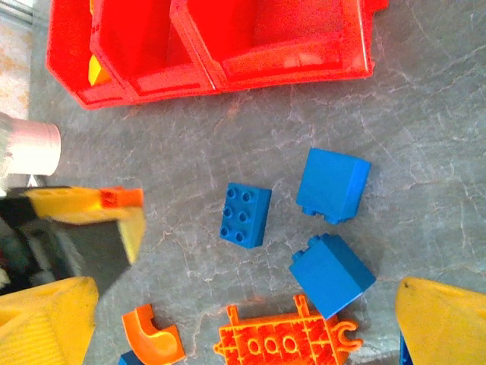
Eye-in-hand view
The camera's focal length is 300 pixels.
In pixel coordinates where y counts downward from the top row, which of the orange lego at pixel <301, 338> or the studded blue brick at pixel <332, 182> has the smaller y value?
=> the studded blue brick
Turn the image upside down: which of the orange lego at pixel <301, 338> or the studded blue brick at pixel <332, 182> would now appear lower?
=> the studded blue brick
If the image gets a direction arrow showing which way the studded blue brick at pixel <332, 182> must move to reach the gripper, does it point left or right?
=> left
